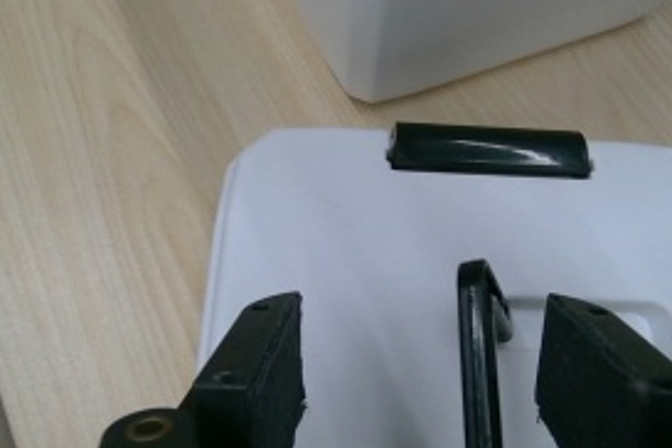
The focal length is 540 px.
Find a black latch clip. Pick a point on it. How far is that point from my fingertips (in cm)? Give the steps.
Where the fingertips would meet: pixel (410, 334), depth: about 11.2 cm
Black latch clip: pixel (488, 146), depth: about 18.5 cm
Forward = object depth - fingertip depth = 18.5 - 11.2 = 7.3 cm
Right of the fingertips: about 3.3 cm
Down from the fingertips: about -6.0 cm
Straight-line distance = sqrt(forward^2 + right^2 + down^2) = sqrt(7.3^2 + 3.3^2 + (-6.0)^2) = 10.0 cm
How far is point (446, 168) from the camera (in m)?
0.184
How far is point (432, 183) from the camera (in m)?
0.182
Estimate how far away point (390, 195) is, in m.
0.179
